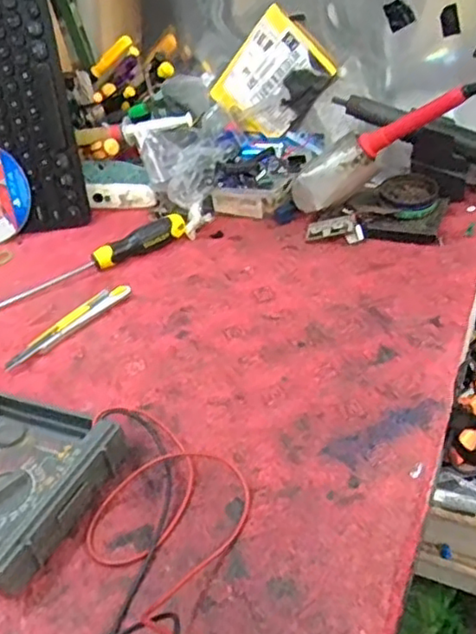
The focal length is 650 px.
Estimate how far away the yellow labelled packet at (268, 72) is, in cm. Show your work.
Endpoints: (310, 33), (237, 125)
Real size ≈ 14.1 cm
Size in pixels = √((310 − 237)² + (125 − 33)²) = 117 px
Distance from the camera = focal length × real size / size in pixels = 650 × 14.1 / 117 = 78.3 cm
